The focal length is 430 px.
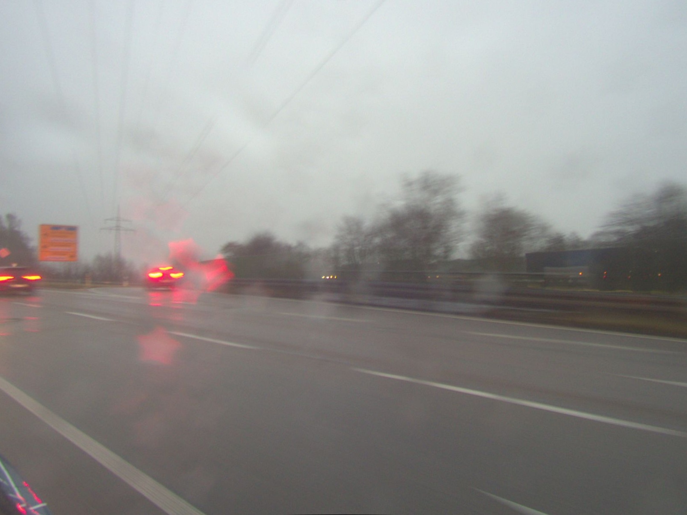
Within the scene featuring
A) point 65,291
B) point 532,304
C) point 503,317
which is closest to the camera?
point 503,317

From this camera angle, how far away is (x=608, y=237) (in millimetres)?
9696

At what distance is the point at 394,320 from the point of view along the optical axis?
10.4m

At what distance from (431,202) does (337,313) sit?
21347mm

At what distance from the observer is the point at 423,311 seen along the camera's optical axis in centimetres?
1232

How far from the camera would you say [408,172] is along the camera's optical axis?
35873 millimetres

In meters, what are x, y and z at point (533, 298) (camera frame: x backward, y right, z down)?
(-10.73, 4.76, 1.00)

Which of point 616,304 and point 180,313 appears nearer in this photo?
point 616,304

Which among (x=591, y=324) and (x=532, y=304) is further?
(x=532, y=304)

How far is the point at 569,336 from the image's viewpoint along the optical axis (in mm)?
9881

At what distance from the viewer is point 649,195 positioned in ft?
120

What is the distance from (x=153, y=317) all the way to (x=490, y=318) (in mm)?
8984

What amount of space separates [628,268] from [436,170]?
1489 cm

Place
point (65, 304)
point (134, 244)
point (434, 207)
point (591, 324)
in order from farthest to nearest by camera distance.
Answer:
point (134, 244) → point (434, 207) → point (65, 304) → point (591, 324)

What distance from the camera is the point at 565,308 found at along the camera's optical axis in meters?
11.0

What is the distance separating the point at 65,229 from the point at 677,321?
124ft

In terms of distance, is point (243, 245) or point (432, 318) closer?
point (432, 318)

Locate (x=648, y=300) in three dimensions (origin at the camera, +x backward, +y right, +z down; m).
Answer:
(-8.96, 6.36, 0.86)

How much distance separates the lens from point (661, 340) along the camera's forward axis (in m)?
8.02

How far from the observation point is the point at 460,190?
3223 cm

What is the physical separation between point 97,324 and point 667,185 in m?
42.2

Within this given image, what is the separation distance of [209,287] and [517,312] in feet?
71.7

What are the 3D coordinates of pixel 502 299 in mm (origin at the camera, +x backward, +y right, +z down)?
(-11723, 4343, 1112)
